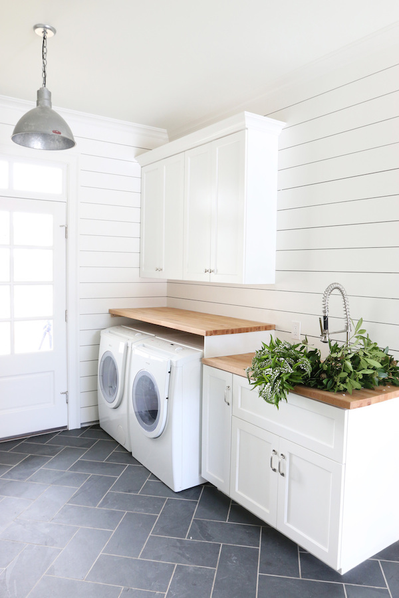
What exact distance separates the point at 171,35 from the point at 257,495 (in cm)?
252

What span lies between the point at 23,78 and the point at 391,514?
11.2 ft

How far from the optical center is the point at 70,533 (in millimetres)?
2260

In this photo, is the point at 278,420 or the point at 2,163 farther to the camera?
the point at 2,163

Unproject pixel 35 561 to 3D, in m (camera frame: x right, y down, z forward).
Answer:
(-0.79, 1.26, 2.04)

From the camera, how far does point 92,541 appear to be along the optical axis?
7.20 ft

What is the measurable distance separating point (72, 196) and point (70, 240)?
365mm

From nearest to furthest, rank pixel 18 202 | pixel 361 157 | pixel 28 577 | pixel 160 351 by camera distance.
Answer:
pixel 28 577, pixel 361 157, pixel 160 351, pixel 18 202

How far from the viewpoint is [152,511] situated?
247 cm

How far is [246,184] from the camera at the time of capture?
2.71 metres

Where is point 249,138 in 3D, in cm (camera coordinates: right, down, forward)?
(31, -102, 270)

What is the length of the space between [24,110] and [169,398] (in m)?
2.49

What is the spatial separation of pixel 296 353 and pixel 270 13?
1.66 meters

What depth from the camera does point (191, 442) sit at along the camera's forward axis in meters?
2.70

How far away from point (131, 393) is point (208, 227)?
1.32 metres

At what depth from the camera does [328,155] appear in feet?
8.39

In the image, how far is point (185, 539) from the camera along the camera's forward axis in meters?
2.22

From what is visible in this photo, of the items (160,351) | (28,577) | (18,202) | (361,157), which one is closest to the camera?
(28,577)

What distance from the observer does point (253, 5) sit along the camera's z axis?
2.00m

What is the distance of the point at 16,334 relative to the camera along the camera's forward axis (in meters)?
3.42

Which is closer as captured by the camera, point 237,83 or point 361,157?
point 361,157

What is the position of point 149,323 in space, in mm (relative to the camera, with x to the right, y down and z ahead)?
(-461, 229, 3906)

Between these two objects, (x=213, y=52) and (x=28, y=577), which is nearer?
(x=28, y=577)
